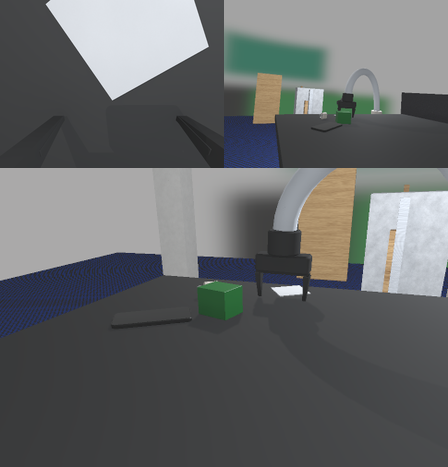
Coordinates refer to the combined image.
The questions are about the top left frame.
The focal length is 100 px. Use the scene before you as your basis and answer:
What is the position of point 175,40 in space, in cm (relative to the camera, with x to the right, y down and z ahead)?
(4.1, -2.8, 6.8)

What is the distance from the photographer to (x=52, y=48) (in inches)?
2.86

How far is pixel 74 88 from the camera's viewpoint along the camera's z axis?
0.082m

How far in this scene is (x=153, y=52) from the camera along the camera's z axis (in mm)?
71

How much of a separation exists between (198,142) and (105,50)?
85 millimetres

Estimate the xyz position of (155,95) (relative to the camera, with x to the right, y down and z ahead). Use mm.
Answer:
(35, 9, 83)

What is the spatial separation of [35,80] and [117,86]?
63mm

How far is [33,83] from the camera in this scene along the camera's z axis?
8.1cm

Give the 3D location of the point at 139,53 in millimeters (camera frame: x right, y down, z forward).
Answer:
(19, -20, 71)

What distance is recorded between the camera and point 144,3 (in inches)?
2.44

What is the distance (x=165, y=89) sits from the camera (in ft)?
0.268

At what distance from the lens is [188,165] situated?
10.8cm

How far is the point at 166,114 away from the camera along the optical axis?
0.291 feet

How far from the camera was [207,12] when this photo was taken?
6.5 cm
